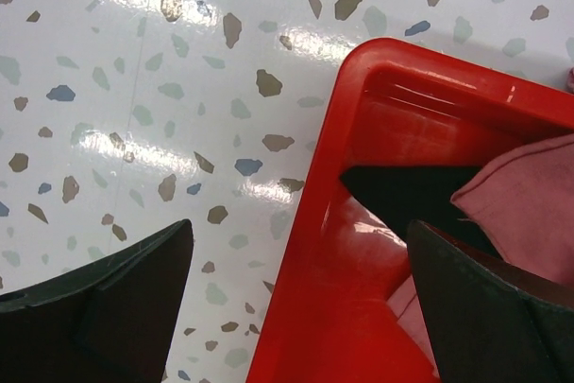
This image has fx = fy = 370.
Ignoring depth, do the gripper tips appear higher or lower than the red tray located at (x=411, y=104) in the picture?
Lower
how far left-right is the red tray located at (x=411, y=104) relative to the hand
Right by 0.071 m
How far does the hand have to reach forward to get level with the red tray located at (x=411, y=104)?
Approximately 0.109 m
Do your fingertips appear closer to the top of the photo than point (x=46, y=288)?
Yes
